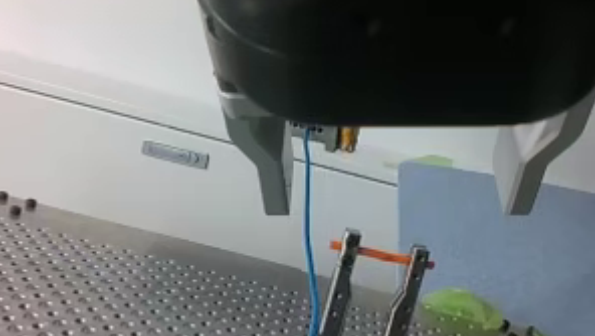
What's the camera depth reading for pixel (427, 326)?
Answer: 567 millimeters
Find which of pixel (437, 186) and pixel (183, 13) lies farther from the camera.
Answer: pixel (183, 13)
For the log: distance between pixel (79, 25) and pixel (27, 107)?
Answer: 223 millimeters
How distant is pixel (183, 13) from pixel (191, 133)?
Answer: 276 millimeters
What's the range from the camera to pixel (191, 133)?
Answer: 1087 millimeters
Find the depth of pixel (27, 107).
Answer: 1107 millimeters
